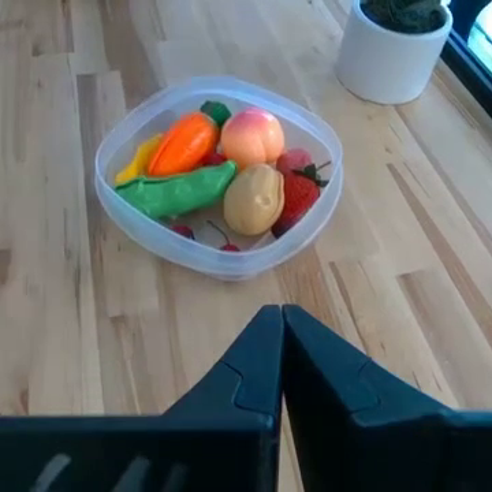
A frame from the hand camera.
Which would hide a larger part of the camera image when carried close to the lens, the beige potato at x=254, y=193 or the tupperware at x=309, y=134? the tupperware
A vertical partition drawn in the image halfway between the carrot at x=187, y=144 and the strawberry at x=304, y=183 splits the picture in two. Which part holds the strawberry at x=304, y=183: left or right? right
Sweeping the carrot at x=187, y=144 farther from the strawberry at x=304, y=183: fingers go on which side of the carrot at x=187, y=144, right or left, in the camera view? right
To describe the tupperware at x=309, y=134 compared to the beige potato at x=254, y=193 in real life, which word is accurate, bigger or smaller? bigger
